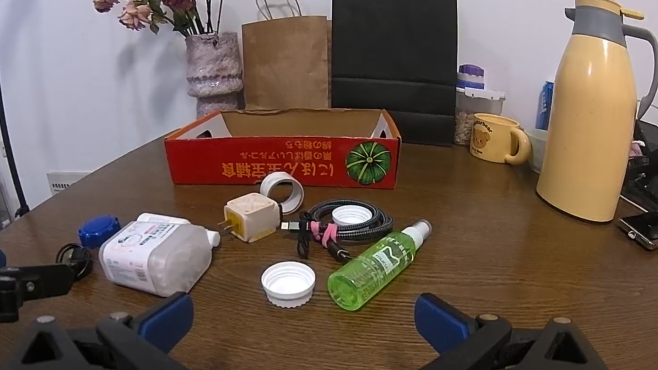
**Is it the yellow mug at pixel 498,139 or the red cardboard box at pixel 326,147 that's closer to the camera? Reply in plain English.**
Of the yellow mug at pixel 498,139 and the red cardboard box at pixel 326,147, the lower depth value goes to the red cardboard box.

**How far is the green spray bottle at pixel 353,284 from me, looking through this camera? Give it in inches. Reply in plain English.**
The green spray bottle at pixel 353,284 appears at a camera distance of 9.0 in.

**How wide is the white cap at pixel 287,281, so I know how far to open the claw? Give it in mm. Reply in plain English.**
In reality, the white cap at pixel 287,281 is 38 mm wide.

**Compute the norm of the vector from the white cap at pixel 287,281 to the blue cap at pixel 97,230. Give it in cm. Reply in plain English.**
The Euclidean distance from the white cap at pixel 287,281 to the blue cap at pixel 97,230 measures 22.7 cm.

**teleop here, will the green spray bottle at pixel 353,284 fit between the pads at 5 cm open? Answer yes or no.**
yes

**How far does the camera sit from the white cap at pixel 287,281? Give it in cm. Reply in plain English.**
The white cap at pixel 287,281 sits 25.0 cm from the camera.

